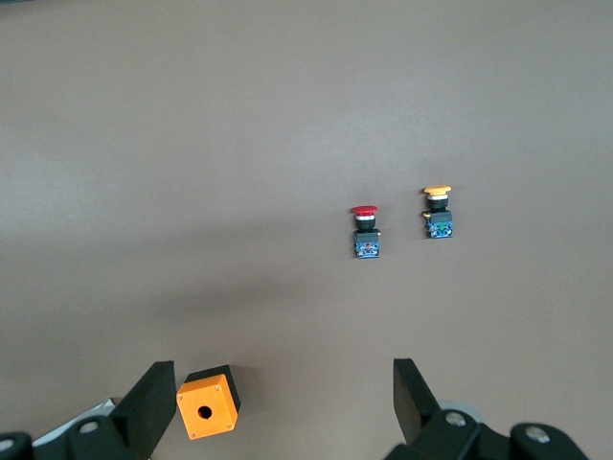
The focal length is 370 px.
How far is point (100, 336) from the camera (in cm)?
60.9
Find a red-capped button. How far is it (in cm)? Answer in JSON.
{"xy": [369, 210], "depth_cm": 54.9}
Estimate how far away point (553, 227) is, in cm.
58.0
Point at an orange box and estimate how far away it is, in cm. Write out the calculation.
Location: (207, 398)
Edges: (201, 371), (216, 433)
Span in the image = √((216 − 201)² + (433 − 371)²) = 64 px
True span ≈ 9.7 cm
Distance from the camera = focal length × true span ÷ span in the image = 370 × 9.7 ÷ 64 = 56.1 cm
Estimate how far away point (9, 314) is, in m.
0.604
